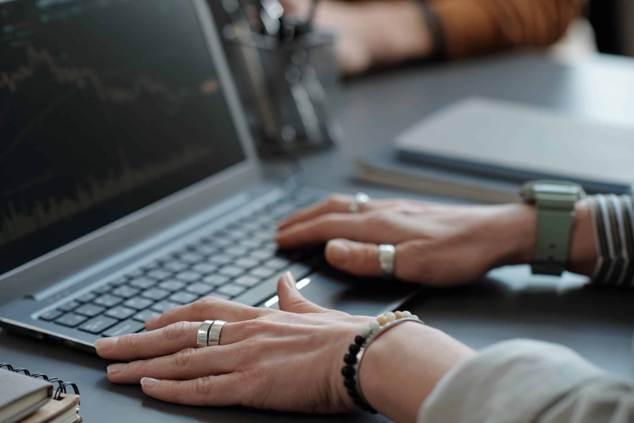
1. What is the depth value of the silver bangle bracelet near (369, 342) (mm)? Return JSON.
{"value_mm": 600}
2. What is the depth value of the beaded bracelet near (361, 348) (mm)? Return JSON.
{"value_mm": 599}
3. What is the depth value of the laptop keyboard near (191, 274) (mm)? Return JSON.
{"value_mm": 735}
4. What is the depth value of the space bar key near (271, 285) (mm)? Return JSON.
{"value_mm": 718}
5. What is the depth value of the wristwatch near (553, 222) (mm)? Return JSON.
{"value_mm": 752}
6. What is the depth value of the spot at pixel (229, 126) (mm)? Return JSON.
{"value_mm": 880}
